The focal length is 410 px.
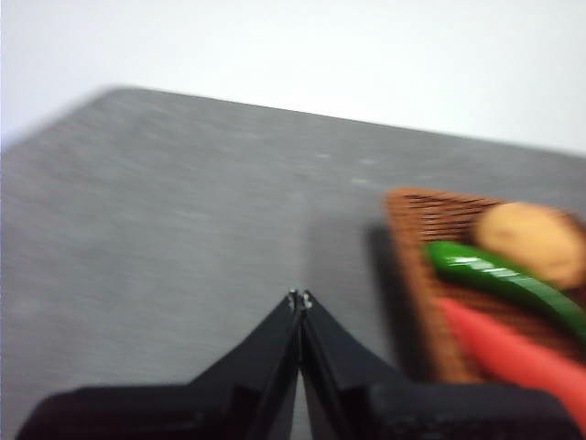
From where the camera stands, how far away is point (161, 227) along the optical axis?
37.6 cm

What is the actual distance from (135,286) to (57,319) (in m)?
0.054

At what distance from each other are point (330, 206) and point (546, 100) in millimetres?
527

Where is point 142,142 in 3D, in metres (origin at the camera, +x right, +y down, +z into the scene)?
(-0.199, -0.099, 0.528)

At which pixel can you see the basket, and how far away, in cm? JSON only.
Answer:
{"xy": [413, 276], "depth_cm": 27.9}

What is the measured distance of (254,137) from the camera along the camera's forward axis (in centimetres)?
60.6

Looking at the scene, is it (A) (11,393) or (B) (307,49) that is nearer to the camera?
(A) (11,393)

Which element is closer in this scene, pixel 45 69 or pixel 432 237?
pixel 432 237

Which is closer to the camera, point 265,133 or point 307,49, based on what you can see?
point 265,133

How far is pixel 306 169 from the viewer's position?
539 millimetres

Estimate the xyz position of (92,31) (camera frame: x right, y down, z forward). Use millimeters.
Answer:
(-332, -302, 668)

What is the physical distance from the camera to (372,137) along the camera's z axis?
2.263ft

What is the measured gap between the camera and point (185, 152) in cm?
52.3

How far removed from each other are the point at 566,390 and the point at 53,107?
2.667ft

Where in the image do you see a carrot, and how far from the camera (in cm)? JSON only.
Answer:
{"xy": [513, 354], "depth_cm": 26.4}

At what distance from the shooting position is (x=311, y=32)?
67.6cm

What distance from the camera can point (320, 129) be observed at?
684 mm

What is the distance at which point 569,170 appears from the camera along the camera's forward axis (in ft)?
2.265

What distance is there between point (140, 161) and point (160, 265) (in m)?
0.196
